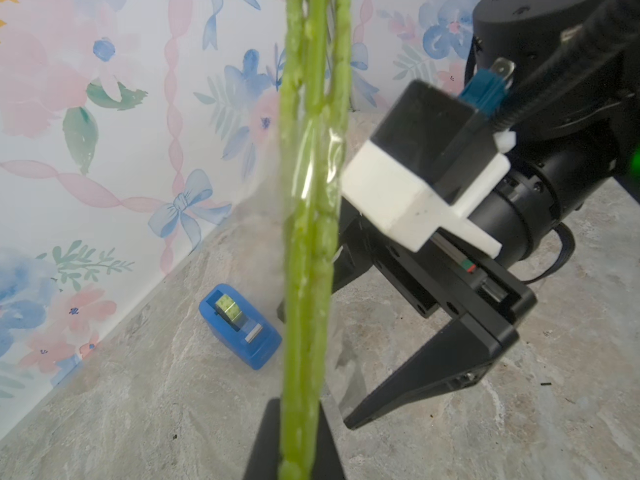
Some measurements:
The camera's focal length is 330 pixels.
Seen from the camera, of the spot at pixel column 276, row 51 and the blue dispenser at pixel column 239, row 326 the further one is the spot at pixel column 276, row 51.
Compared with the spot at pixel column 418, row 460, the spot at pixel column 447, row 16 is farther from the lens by 315 mm.
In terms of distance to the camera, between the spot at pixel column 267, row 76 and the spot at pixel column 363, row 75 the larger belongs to the spot at pixel column 363, row 75.
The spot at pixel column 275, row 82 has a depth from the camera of 701 mm.
